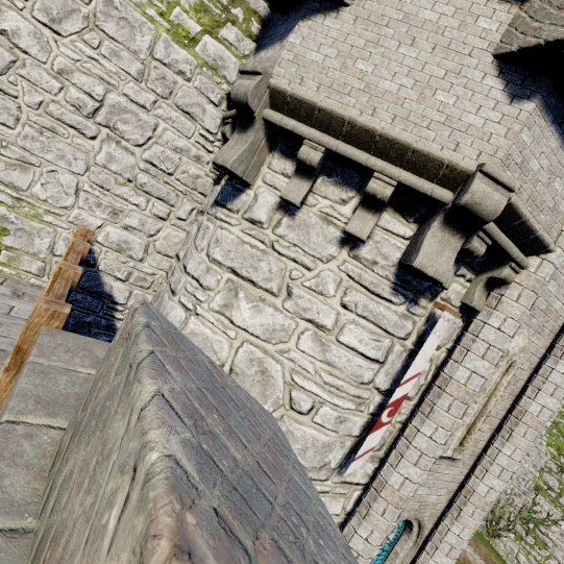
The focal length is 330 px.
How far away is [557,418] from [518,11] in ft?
99.2

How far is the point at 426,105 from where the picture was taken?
401cm

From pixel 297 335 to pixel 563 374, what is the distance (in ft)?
18.5

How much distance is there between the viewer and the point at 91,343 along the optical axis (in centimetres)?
297

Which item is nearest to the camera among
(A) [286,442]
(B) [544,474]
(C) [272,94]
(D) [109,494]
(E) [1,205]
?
(D) [109,494]

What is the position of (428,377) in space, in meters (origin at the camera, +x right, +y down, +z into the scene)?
(2.42, 1.57, 5.50)

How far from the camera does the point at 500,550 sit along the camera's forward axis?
24441 mm

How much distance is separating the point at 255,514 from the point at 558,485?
3236 cm

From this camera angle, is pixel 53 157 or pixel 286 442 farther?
pixel 53 157

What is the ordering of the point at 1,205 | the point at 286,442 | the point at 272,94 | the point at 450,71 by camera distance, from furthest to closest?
the point at 1,205, the point at 272,94, the point at 450,71, the point at 286,442

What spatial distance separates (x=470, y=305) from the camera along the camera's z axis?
5013 millimetres

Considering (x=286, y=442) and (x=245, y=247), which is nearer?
(x=286, y=442)

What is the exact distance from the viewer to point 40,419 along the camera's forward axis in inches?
78.6

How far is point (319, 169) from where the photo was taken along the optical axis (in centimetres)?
467

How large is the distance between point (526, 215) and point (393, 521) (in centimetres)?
499

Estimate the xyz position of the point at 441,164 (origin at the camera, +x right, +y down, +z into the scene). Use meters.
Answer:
(1.93, -1.43, 3.97)

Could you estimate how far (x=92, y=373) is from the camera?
103 inches

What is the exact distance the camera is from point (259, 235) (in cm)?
503

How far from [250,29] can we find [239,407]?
6417mm

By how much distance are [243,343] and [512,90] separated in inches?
185

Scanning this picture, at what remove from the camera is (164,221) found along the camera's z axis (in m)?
6.20

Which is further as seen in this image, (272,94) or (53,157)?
(53,157)

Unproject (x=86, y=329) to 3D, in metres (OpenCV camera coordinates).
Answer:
(-3.64, 0.88, 6.29)
